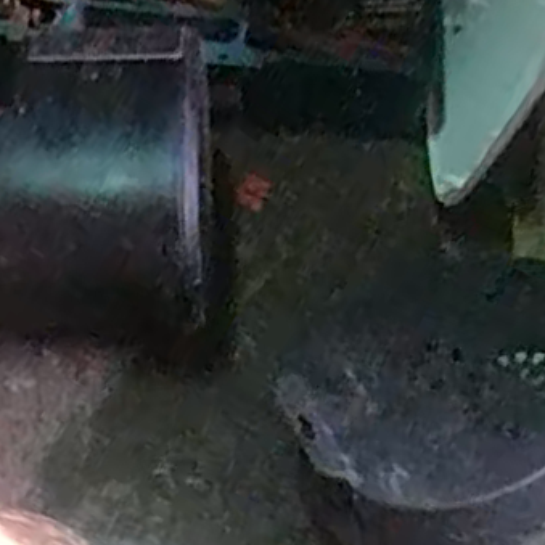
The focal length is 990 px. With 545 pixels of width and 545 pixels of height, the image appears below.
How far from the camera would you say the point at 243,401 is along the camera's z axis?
1.911 ft

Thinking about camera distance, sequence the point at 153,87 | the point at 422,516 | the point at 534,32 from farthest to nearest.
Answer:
the point at 534,32
the point at 153,87
the point at 422,516

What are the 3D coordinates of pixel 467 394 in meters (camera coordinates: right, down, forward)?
(0.095, 0.060, 0.476)

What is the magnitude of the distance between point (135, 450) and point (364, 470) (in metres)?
0.189

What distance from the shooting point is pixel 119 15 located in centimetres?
73.1

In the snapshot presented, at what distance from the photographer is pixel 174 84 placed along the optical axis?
56.0cm

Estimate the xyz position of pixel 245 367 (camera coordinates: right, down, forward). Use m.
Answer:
(-0.016, 0.056, 0.582)

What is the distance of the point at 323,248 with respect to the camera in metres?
0.665

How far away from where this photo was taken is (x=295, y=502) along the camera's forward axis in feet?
1.865

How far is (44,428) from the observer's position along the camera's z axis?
607 millimetres

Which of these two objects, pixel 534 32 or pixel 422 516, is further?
pixel 534 32

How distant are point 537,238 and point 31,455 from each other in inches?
12.99

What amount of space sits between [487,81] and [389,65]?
2.90 inches

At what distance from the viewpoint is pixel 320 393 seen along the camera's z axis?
49.3 centimetres

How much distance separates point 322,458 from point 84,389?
0.658 ft

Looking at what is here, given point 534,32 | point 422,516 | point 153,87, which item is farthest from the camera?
point 534,32

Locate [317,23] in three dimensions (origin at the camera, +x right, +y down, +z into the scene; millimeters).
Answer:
(33, -175, 722)

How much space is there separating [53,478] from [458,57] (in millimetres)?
407

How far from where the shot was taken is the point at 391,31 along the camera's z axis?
0.711 m

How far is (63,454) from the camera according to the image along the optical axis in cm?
60.2

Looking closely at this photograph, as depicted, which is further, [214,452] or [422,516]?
[214,452]

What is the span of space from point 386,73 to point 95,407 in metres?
0.312
